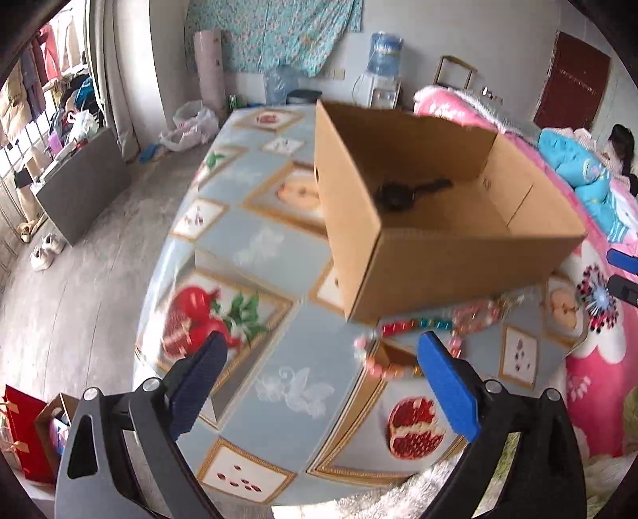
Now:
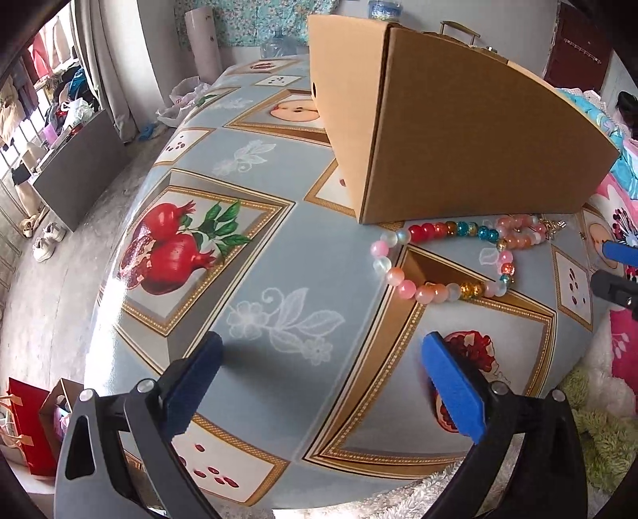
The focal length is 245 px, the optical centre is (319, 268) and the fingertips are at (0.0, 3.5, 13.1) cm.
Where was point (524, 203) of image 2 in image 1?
[487, 286]
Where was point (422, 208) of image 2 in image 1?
[395, 308]
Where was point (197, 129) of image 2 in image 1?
[213, 202]
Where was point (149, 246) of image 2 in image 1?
[186, 325]
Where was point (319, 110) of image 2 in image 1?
[320, 197]
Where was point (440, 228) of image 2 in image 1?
[405, 325]
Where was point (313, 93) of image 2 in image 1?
[315, 175]
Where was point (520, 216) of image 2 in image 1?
[478, 301]
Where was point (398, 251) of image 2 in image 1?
[372, 344]
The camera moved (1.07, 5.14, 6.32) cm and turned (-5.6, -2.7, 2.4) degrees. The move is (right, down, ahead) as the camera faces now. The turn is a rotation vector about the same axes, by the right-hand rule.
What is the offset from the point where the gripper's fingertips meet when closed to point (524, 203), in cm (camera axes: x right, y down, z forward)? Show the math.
In image 1: (487, 286)
Lens distortion: too large to triangulate
Depth ~ 14.4 cm
Right of the camera ~ 16.9 cm
Down from the camera ~ -5.4 cm
From the fingertips = (right, down, depth) - fingertips = (16.9, -5.4, 14.4) - (0.0, 3.5, 13.1) = (16.9, -8.9, 1.3) cm
Is that point where the fingertips would close? no
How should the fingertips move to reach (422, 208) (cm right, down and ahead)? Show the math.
In image 1: (395, 308)
Lens distortion: too large to triangulate
Depth ~ 14.0 cm
Right of the camera ~ 6.4 cm
Down from the camera ~ -3.8 cm
From the fingertips = (right, down, depth) - fingertips = (6.4, -3.8, 14.0) - (0.0, 3.5, 13.1) = (6.4, -7.3, 0.9) cm
Is that point where the fingertips would close? no
